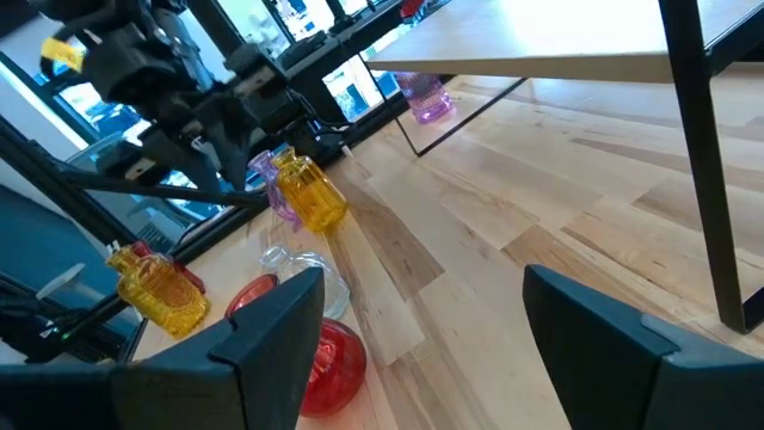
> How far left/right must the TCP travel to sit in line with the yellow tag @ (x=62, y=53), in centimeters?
27 centimeters to the left.
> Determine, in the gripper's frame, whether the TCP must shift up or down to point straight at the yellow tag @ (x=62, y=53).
Up.
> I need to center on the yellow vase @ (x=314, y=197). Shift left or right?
Left.
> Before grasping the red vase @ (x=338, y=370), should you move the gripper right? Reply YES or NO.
NO.
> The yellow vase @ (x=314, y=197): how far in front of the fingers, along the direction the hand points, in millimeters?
Around 385 millimeters.
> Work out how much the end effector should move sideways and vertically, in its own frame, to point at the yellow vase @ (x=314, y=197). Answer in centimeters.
11 centimeters to the left, then 10 centimeters down.
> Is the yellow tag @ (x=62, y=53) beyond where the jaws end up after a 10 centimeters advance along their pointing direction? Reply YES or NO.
YES.
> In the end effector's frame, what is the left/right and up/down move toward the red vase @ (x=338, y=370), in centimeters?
5 centimeters to the left, then 14 centimeters down.
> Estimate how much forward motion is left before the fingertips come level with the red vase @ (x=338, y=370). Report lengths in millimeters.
Around 115 millimeters.
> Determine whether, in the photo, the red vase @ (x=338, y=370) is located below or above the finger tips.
Below.
